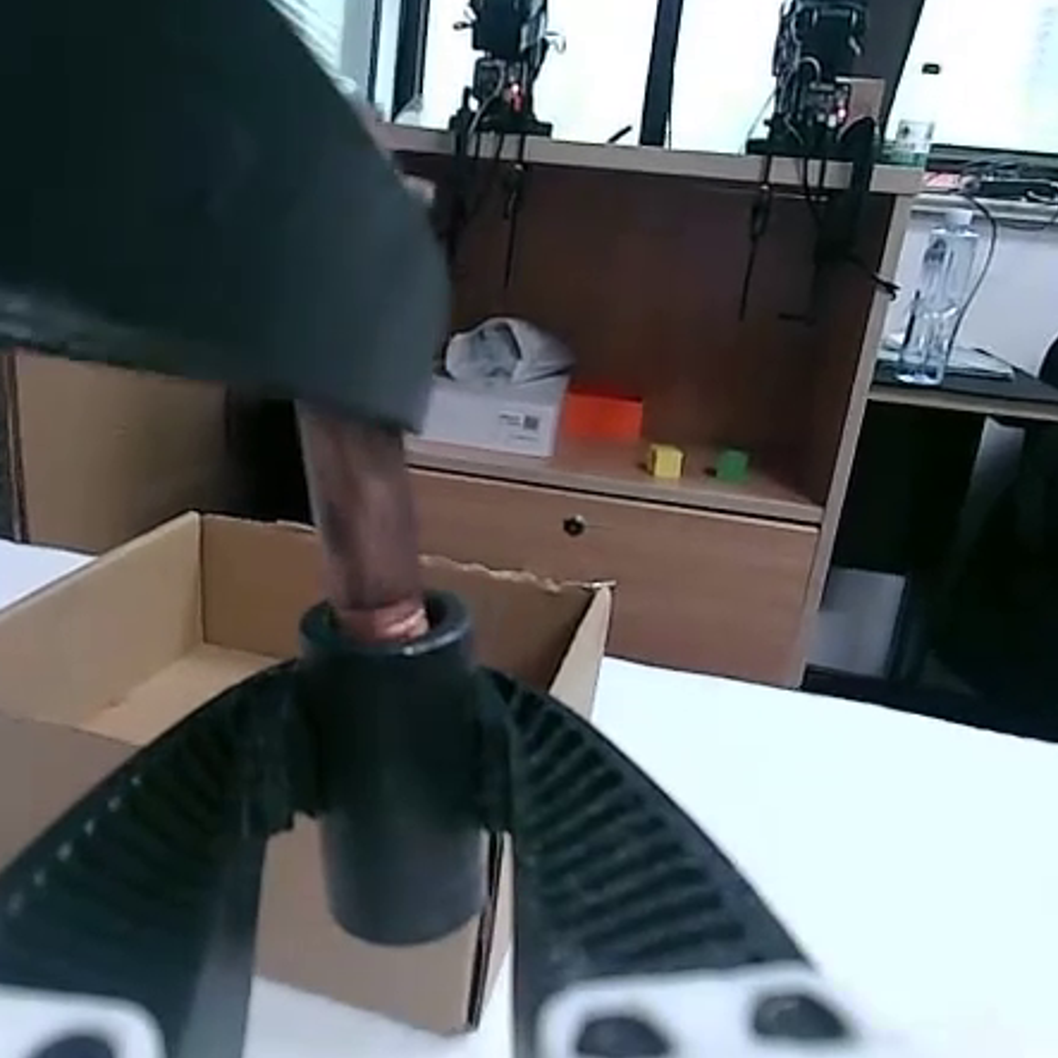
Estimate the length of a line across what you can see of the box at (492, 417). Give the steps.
Real span ≈ 7.6 cm
Opposite edges: (489, 451), (497, 384)
Span in pixels = √((497 - 489)² + (451 - 384)²) = 67 px
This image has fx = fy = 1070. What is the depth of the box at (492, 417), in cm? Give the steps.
Depth = focal length × real span / span in pixels = 1070 × 7.6 / 67 = 121.4 cm
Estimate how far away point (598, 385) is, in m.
1.385
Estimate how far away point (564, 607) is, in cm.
37.6
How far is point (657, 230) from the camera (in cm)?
130.5
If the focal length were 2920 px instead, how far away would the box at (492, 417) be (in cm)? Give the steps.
Depth = focal length × real span / span in pixels = 2920 × 7.6 / 67 = 331.2 cm
